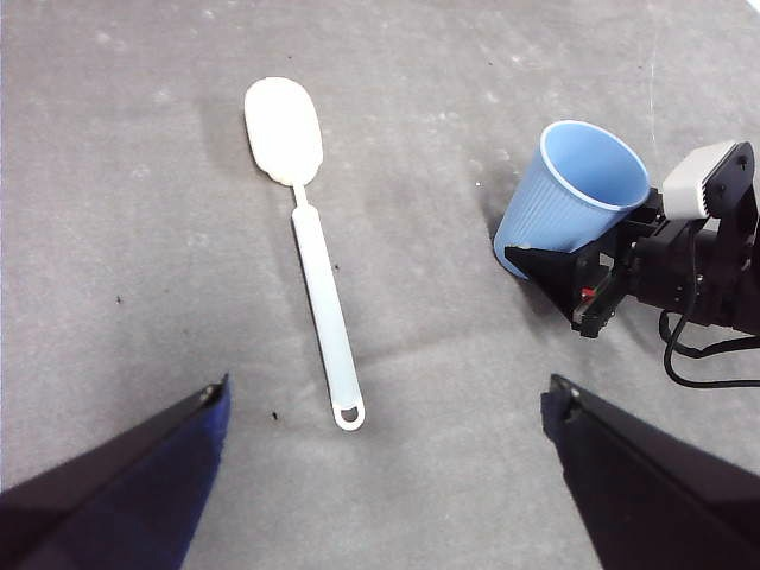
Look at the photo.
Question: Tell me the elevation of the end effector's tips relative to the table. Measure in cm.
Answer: 20.5 cm.

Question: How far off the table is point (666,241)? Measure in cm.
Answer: 11.9 cm.

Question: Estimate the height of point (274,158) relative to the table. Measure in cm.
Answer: 2.9 cm.

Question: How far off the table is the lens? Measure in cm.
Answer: 32.6 cm.

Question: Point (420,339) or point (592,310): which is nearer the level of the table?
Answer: Point (420,339).

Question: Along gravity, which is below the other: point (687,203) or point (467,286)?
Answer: Point (467,286).

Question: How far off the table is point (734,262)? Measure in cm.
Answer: 13.4 cm.

